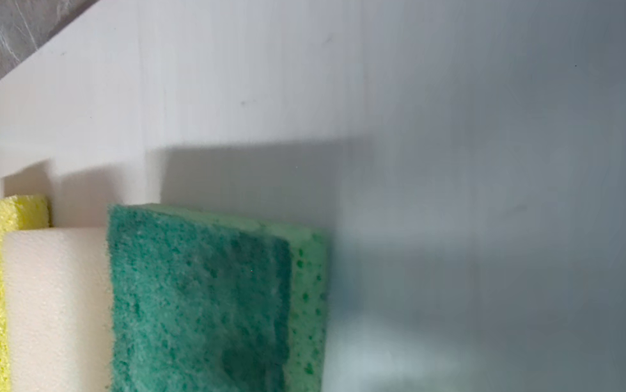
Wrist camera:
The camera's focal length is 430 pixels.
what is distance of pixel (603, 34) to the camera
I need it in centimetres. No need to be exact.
8

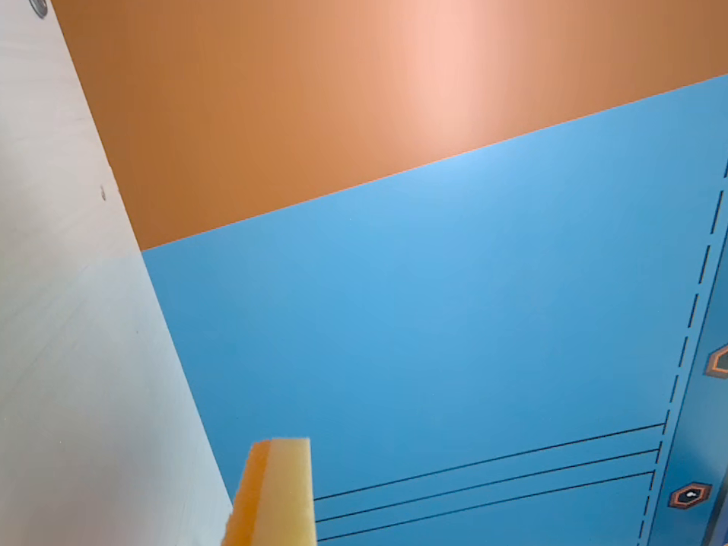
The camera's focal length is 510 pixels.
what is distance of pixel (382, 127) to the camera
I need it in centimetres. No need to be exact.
36

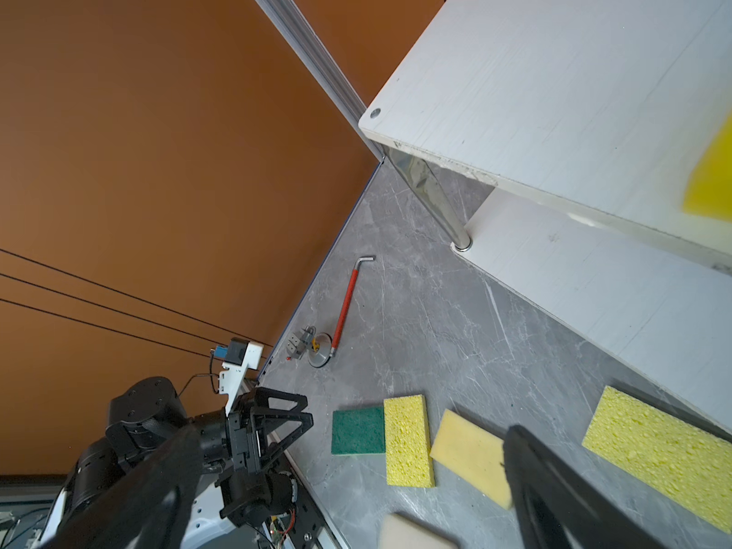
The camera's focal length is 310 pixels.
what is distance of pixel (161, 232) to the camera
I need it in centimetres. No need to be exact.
61

